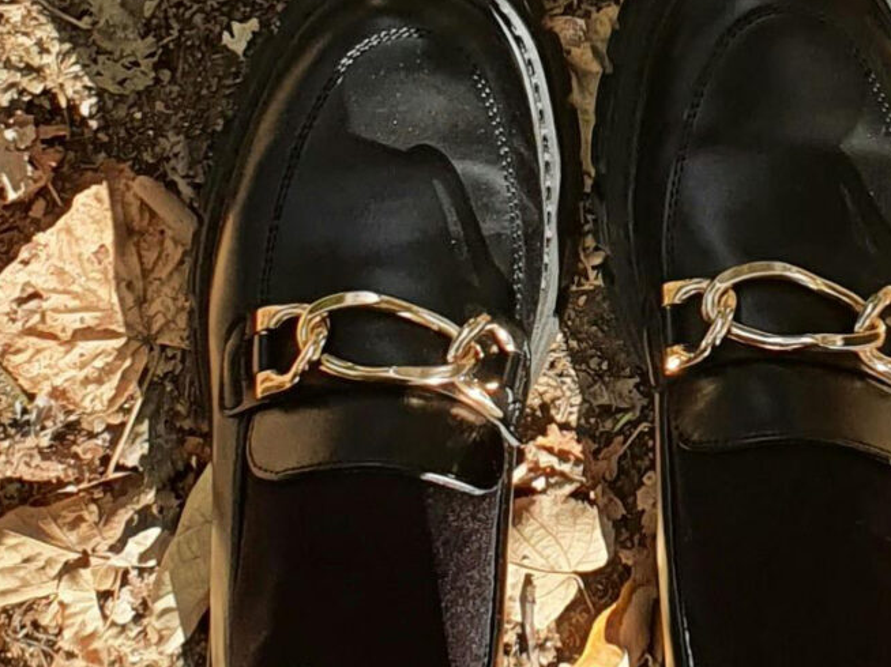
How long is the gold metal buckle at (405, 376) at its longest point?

7.3 centimetres

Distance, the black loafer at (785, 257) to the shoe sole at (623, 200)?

5.1 centimetres

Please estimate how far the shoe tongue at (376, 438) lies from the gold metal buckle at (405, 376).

2.0 centimetres

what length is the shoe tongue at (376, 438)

7.3 centimetres

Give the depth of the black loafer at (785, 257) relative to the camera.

52.6 centimetres

